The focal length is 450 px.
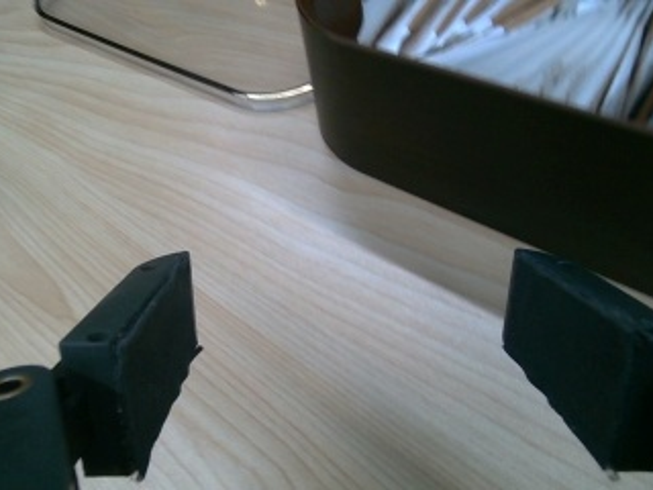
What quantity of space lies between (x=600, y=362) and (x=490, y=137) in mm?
84

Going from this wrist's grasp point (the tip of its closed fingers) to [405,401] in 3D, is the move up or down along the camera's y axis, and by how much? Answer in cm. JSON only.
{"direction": "down", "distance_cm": 4.4}

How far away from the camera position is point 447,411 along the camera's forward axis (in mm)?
141

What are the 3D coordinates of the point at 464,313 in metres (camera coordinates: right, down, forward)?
(0.048, 0.024, 0.157)

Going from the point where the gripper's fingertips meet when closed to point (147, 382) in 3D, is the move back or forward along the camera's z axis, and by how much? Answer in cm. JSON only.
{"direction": "back", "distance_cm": 4.1}

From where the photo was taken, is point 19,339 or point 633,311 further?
point 19,339

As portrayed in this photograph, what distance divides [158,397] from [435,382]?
9.7 cm

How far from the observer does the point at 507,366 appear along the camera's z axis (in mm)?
146

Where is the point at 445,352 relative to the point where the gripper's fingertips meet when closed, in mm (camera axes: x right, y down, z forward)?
(35, 30, 38)

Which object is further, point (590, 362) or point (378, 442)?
point (378, 442)

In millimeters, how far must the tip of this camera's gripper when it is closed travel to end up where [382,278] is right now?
58

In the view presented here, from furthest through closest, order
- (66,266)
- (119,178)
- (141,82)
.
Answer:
1. (141,82)
2. (119,178)
3. (66,266)

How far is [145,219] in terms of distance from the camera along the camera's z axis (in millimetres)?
196

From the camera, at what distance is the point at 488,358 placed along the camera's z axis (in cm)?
14.8

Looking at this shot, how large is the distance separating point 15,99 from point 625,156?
0.305 m

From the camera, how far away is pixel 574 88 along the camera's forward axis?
0.456 ft

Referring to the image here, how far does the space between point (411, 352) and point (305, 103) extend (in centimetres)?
13.6

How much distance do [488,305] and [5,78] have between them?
309mm

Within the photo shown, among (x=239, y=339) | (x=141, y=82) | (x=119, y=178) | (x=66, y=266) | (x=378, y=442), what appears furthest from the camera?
(x=141, y=82)

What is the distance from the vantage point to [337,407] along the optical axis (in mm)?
145

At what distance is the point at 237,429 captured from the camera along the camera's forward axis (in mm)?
145

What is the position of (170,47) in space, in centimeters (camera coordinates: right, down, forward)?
(-9.4, -11.9, 26.4)

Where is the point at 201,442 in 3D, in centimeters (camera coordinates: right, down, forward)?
(-4.1, 6.5, 14.4)

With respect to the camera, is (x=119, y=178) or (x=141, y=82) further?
(x=141, y=82)

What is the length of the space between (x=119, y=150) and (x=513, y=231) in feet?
0.619

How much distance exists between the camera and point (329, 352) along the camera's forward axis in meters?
0.155

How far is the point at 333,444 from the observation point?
140mm
